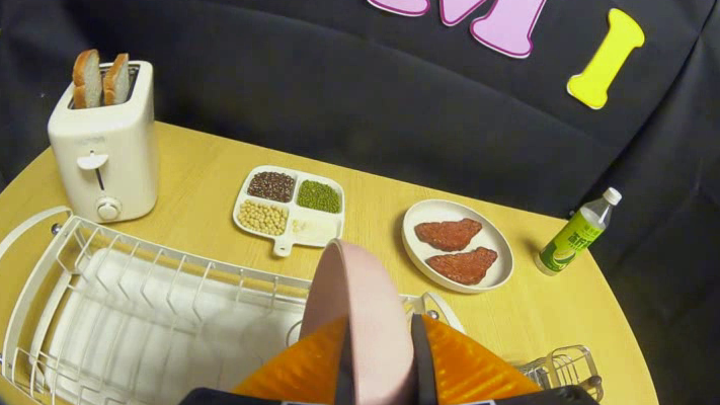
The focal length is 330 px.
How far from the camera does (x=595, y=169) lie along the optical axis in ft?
2.643

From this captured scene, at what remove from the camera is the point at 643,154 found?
712 mm

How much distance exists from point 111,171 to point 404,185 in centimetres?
47.0

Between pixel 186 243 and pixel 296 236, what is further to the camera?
pixel 296 236

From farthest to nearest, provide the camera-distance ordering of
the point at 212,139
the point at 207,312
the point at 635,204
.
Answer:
the point at 635,204 > the point at 212,139 > the point at 207,312

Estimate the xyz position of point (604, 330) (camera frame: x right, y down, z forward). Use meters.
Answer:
(0.430, 0.277, 0.435)

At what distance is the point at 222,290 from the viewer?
0.329 m

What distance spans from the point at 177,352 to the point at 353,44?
54.9 cm

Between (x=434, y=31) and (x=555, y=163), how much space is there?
51.8 cm

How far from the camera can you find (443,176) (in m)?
0.727

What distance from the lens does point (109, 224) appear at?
1.101 ft

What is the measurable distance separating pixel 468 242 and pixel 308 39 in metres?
0.458

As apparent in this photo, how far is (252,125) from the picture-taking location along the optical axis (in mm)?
582

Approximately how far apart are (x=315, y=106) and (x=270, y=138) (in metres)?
0.112

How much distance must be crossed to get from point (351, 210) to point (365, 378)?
41.9 centimetres

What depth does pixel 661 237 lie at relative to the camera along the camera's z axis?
646 mm

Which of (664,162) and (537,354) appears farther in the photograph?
(664,162)

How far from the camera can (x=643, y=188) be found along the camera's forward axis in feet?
2.343

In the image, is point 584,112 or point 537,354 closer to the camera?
point 537,354

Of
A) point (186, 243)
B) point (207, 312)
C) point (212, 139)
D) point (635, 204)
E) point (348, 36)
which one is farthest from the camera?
point (635, 204)

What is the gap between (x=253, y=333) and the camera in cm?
30.2

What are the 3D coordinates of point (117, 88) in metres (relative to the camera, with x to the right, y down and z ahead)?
(-0.293, -0.147, 0.293)

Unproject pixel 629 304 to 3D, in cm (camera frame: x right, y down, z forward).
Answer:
(80.1, 37.6, 71.2)
